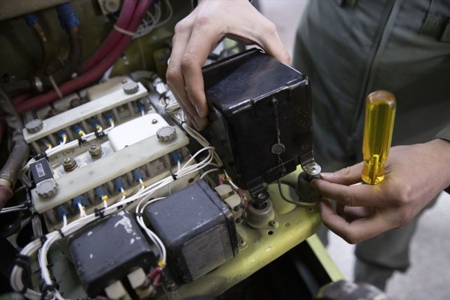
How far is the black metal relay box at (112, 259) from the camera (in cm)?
52.0
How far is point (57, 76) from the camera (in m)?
0.86
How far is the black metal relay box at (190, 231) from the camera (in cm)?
56.4
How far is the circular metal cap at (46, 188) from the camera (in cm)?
61.6
